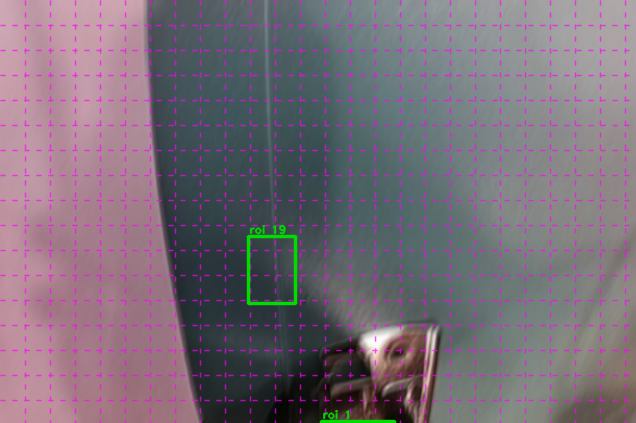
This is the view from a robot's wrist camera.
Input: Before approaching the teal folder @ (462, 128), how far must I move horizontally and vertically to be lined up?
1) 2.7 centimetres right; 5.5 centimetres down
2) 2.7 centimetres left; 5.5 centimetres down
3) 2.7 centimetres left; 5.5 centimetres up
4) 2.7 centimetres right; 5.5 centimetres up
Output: 4)
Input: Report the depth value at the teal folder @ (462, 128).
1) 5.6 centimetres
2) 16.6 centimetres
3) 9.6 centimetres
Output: 3)
